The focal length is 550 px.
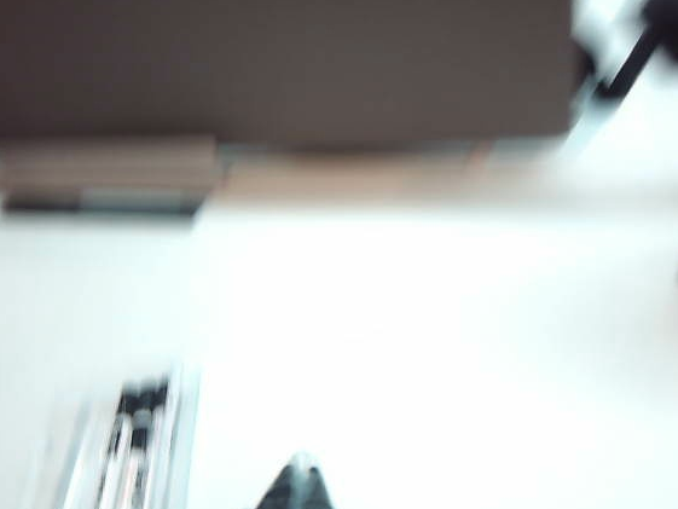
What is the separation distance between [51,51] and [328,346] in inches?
19.86

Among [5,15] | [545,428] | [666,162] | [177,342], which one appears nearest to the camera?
[545,428]

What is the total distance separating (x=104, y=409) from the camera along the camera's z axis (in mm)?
455

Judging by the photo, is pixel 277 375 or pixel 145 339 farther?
pixel 145 339

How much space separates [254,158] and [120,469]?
0.415 meters

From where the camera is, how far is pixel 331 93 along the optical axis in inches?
23.72

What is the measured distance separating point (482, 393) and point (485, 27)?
0.332 m

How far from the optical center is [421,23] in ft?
1.715

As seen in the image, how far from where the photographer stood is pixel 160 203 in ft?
2.329

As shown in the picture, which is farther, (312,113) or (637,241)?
(312,113)

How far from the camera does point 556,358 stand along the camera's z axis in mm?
402

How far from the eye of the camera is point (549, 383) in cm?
38.6

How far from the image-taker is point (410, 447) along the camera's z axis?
1.215ft

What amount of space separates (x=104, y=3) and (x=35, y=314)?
338 millimetres

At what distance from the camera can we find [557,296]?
0.449m

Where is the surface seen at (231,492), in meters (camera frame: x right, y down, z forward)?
(-0.073, 0.161, 0.372)

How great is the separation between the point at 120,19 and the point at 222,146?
0.174m

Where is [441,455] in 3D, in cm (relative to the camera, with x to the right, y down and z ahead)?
(6.8, 13.3, 36.1)

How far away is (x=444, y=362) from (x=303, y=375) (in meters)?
0.112

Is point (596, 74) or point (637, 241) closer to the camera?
point (637, 241)

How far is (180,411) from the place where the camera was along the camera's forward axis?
1.375ft

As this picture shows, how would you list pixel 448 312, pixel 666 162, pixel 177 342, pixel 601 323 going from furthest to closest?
pixel 666 162, pixel 177 342, pixel 448 312, pixel 601 323

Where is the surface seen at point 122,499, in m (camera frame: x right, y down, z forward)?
(-0.144, 0.163, 0.368)
